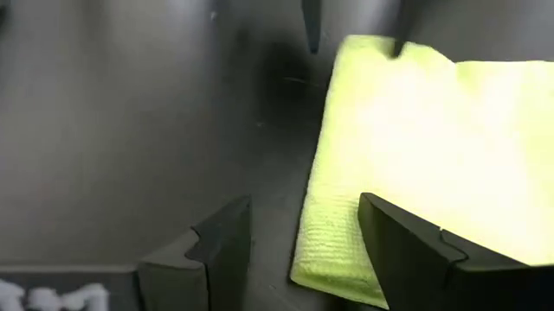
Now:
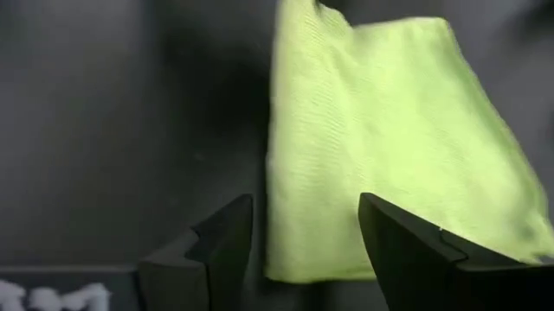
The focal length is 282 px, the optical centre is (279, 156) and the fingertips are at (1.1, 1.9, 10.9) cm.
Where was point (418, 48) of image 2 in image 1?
[537, 90]
